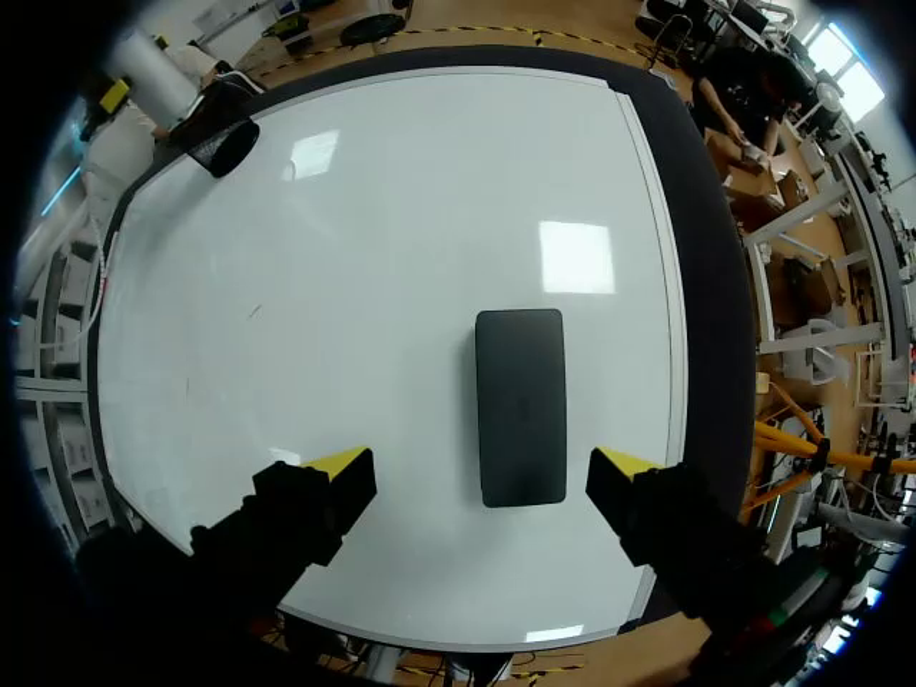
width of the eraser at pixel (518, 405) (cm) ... 4.7
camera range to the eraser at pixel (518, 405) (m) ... 0.153
